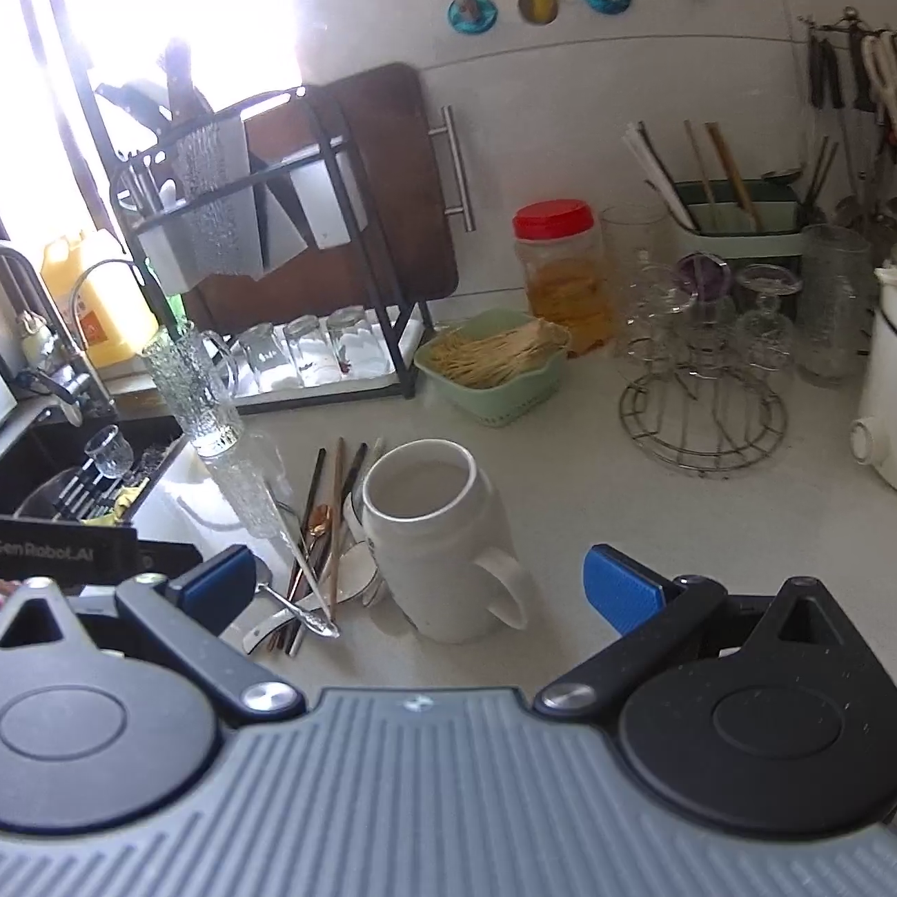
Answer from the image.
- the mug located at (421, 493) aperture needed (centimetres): 8
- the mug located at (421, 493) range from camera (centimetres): 33
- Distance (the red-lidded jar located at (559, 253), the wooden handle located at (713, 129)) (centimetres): 22
